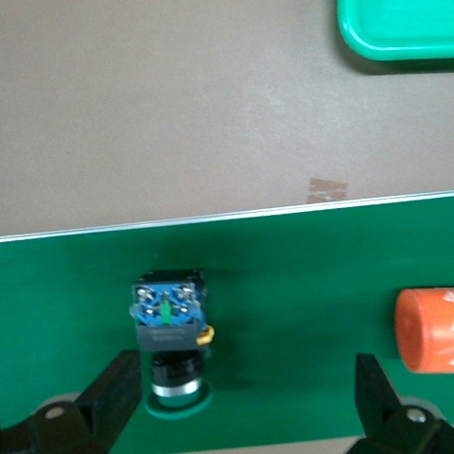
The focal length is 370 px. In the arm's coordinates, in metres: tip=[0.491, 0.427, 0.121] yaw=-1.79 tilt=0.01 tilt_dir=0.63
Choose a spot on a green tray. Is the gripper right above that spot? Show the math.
Green tray: at (381, 28)
Where the gripper would land: (258, 316)
Offset right in the picture ≈ 0.088 m
Offset up in the picture ≈ 0.193 m
Picture right, in the arm's axes = (cos(yaw), sin(yaw)) = (cos(-1.79), sin(-1.79)) = (-0.217, -0.976)
Picture up, in the arm's axes = (-sin(yaw), cos(yaw)) = (0.976, -0.217)
Move = offset right · picture right + offset up · picture up = 0.088 · (-0.217, -0.976) + 0.193 · (0.976, -0.217) = (0.169, -0.128) m
Target = tip + move = (0.491, 0.427) + (0.169, -0.128) = (0.660, 0.299) m
Length of the move = √(0.169² + (-0.128)²) = 0.212 m
Lined up (within 0.02 m)? 0.212 ≥ 0.02, so no
